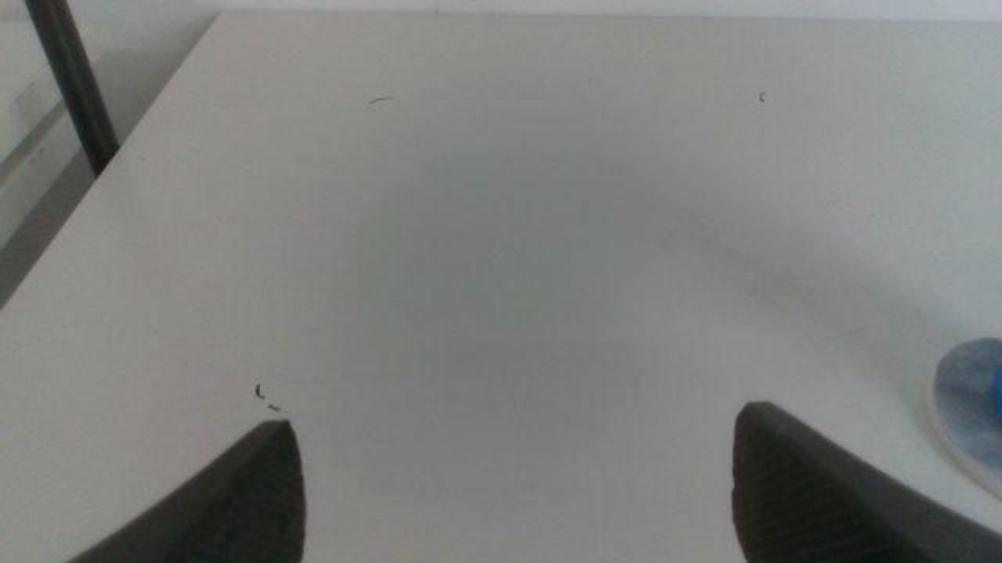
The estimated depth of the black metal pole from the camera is 14.5 inches.
